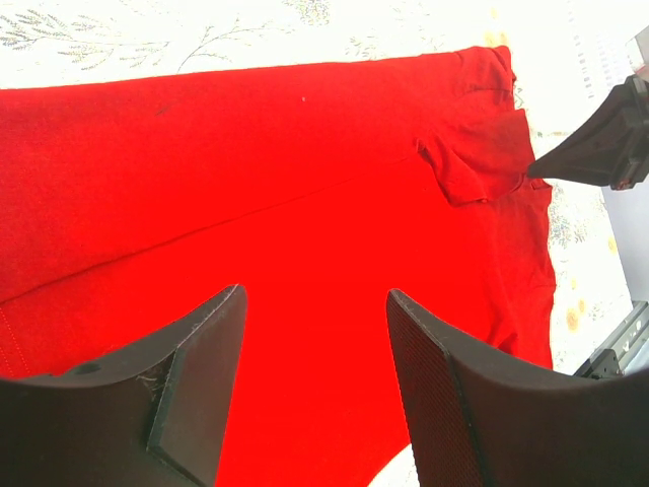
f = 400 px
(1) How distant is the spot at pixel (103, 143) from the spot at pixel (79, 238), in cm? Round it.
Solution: 6 cm
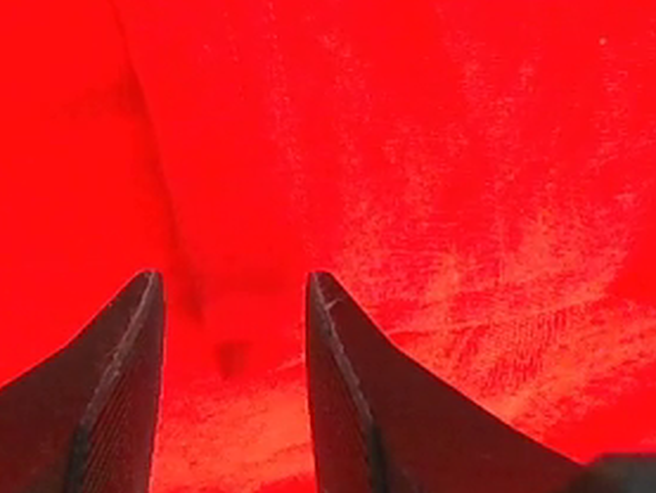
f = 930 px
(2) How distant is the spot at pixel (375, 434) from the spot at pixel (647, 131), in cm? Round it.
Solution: 9 cm
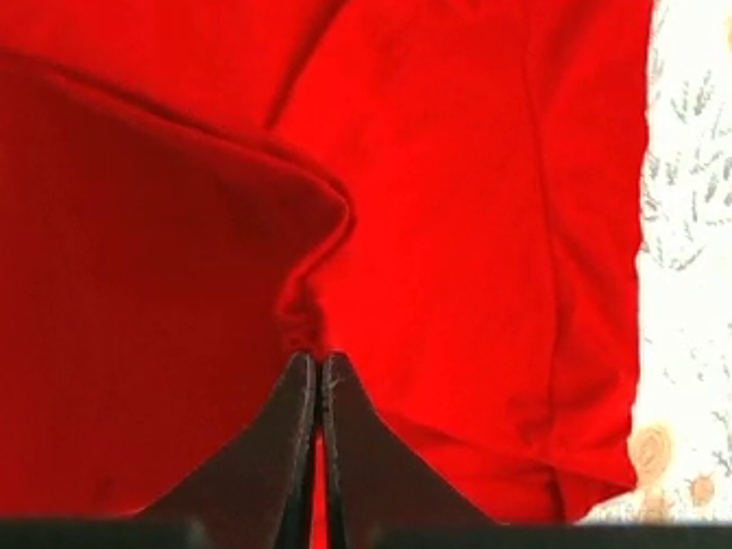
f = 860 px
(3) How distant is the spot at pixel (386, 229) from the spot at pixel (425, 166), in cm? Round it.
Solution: 3 cm
